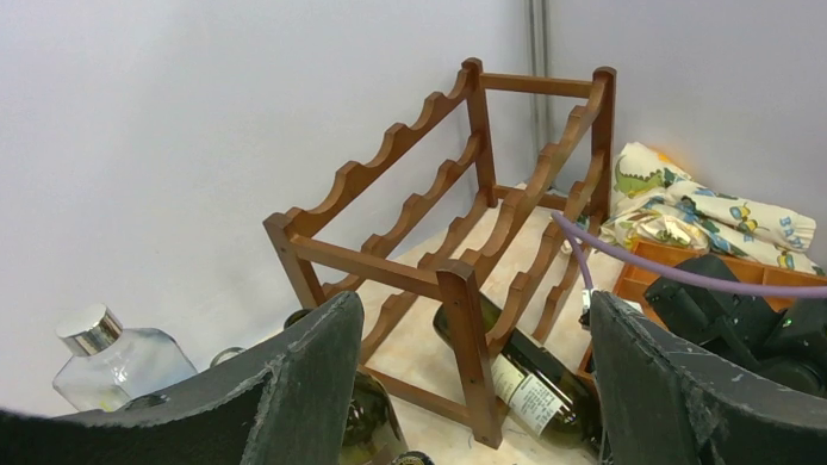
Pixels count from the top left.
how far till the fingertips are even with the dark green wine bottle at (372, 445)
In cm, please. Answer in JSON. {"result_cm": 5.7}
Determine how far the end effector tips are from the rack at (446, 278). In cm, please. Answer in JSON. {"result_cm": 27.8}
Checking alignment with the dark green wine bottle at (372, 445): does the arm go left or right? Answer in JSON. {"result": "left"}
